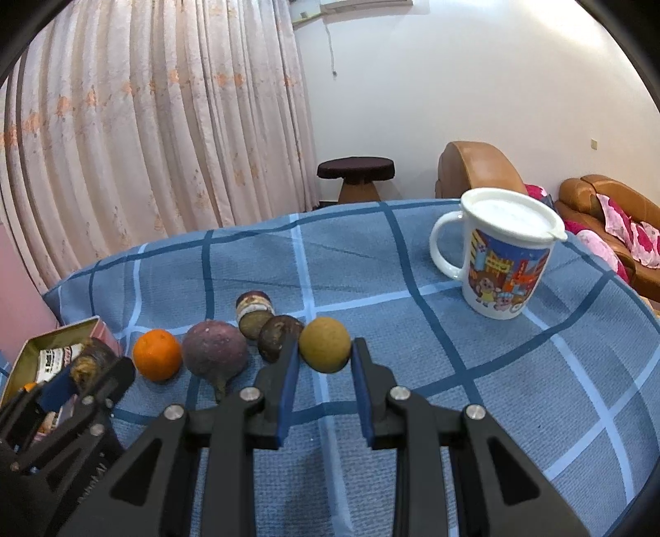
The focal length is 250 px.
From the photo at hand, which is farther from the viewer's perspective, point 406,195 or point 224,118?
point 406,195

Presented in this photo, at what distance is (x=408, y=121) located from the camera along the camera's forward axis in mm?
1837

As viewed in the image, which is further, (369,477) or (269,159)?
(269,159)

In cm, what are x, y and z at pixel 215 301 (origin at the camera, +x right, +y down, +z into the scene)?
(-11.4, 2.0, 25.3)

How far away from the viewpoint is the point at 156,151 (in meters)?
0.915

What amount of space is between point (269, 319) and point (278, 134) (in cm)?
201.1

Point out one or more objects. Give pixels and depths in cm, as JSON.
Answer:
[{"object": "small olive-brown round fruit", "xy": [324, 344], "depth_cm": 11.0}]

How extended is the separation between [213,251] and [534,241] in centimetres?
30.4

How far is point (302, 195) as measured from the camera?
223.9 cm

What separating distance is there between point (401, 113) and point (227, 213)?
1.729m

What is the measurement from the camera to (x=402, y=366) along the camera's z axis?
174 millimetres

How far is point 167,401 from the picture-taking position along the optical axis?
16.3 centimetres

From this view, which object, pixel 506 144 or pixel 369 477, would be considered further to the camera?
pixel 506 144

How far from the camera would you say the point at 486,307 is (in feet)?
0.640

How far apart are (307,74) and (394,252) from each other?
2.508 meters

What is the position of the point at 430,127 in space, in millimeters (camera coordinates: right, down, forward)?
(967, -1378, 1792)

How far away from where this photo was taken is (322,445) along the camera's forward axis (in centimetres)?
12.9

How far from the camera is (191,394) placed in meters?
0.170
